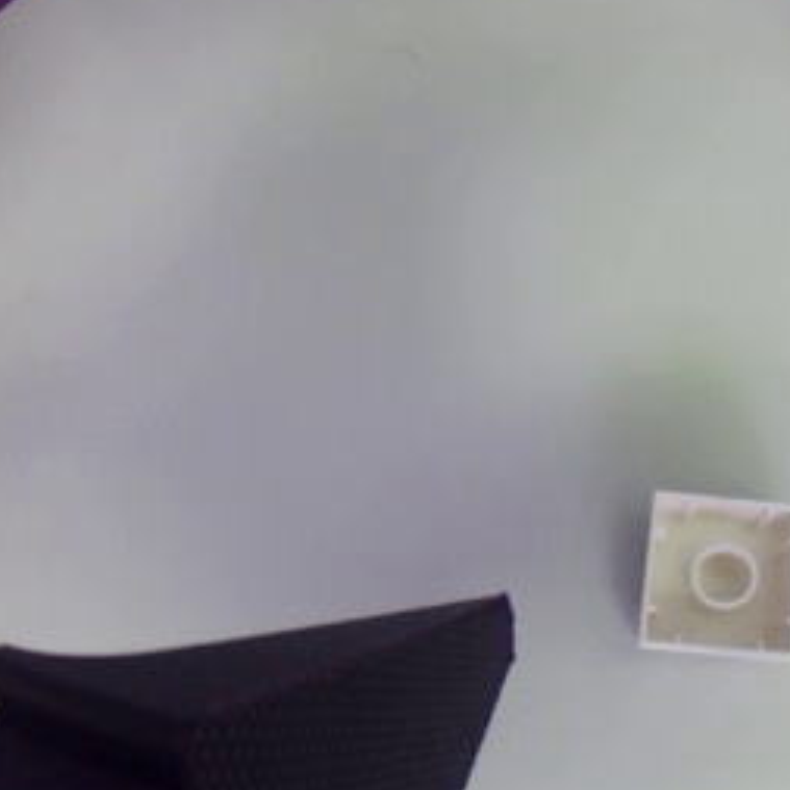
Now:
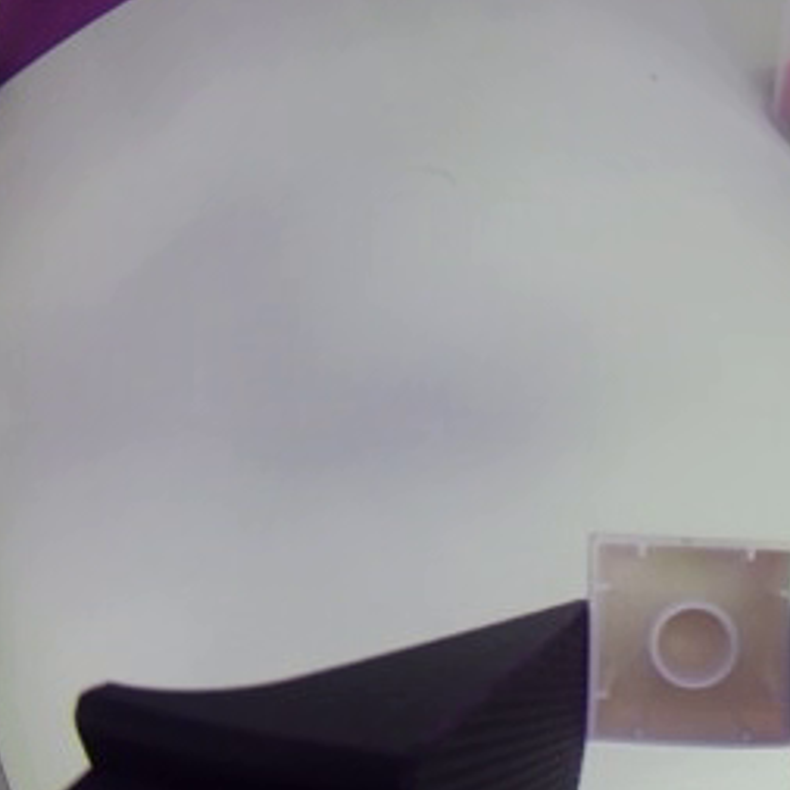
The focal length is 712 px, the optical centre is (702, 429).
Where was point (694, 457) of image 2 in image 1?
[748, 400]
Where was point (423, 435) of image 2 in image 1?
[362, 379]
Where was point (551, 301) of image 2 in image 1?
[543, 195]
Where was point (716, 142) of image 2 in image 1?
[761, 12]
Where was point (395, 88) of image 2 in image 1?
out of view
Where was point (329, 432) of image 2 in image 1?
[245, 380]
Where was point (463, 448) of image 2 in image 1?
[415, 394]
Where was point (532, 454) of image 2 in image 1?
[511, 400]
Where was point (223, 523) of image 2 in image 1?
[118, 504]
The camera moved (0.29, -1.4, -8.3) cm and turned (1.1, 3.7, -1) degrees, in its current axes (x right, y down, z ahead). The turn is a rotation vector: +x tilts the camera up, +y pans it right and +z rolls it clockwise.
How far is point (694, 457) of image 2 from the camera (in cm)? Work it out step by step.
Match in image 1: (748, 400)
Lens distortion: small
With the camera's turn undone = (748, 400) rotated by (-1.1, -3.7, 1) degrees = (702, 414)
Disparity in y = 414 - 457 = -43 px
Pixels from centre = 414 - 429 = -15 px
Depth = (focal length * move down - pixels from centre * move ahead) / disparity = (712 * (-1.4) - (-15) * (-8.3)) / (-43) = (-996.8 - 124.5) / (-43) = -1121.3 / (-43) = 26.1 cm
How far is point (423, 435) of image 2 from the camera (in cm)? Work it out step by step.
Match in image 1: (362, 379)
Lens distortion: too large to triangulate
Estimated depth: about 25.1 cm
